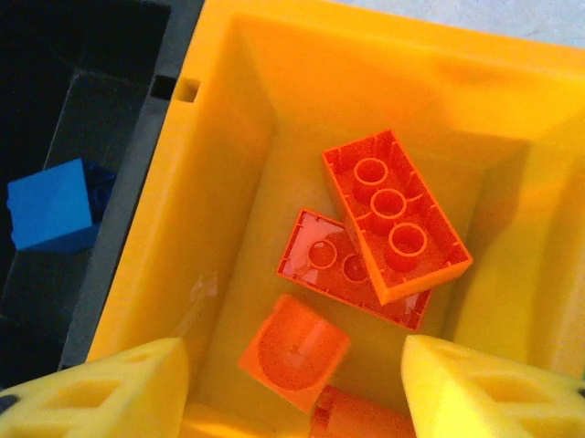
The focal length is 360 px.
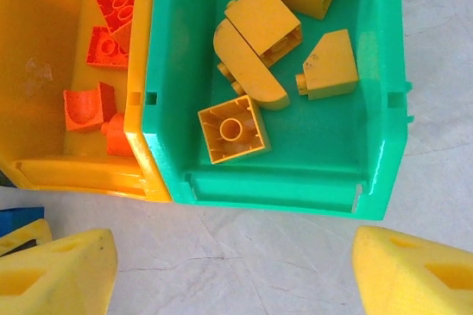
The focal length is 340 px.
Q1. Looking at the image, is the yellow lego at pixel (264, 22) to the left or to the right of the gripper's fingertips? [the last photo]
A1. right

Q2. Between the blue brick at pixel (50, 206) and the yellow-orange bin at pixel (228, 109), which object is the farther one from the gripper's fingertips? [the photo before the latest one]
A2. the blue brick

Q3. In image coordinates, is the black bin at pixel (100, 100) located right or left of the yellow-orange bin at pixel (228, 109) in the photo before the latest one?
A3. left

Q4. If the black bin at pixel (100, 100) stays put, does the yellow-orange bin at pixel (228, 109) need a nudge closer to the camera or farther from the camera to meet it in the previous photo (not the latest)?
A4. farther

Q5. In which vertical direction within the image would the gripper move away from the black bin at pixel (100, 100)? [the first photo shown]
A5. down

